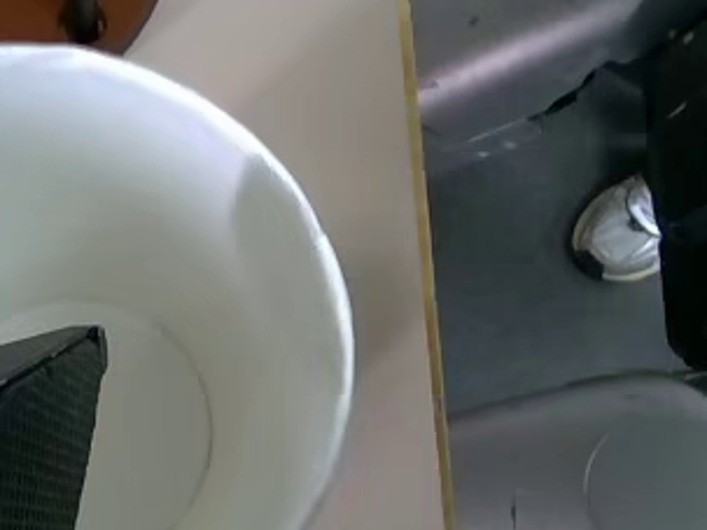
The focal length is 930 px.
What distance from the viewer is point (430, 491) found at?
20.2 centimetres

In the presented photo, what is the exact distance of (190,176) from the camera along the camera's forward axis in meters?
0.130

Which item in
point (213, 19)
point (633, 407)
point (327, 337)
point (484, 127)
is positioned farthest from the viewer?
point (484, 127)

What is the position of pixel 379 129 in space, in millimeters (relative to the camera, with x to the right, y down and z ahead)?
(6, -32, 222)

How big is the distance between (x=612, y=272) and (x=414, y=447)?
2.761ft

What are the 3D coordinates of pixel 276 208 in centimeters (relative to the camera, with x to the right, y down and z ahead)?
(-1.0, -0.7, 12.0)

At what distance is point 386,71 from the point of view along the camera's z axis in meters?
0.227

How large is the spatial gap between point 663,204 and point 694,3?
94 millimetres

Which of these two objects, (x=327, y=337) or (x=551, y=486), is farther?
(x=551, y=486)

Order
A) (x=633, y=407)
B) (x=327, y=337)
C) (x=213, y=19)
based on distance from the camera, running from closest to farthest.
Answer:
(x=327, y=337), (x=213, y=19), (x=633, y=407)

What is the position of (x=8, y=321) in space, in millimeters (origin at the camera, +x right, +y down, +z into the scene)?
(-69, 11, 180)

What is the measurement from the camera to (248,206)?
4.94 inches

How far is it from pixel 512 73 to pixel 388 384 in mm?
208

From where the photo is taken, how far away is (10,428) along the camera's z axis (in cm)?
7.5

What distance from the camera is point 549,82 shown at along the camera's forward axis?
1.242 ft

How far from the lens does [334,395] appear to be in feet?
0.360

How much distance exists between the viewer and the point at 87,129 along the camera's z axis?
4.99 inches

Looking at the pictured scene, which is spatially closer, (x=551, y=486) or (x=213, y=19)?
(x=213, y=19)

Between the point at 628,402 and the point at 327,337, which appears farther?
the point at 628,402

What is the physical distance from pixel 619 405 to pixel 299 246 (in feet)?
0.868

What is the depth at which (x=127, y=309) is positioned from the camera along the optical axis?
0.191 m

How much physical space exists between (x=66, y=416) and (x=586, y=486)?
29.0 cm

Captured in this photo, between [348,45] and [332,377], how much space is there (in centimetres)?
13.3
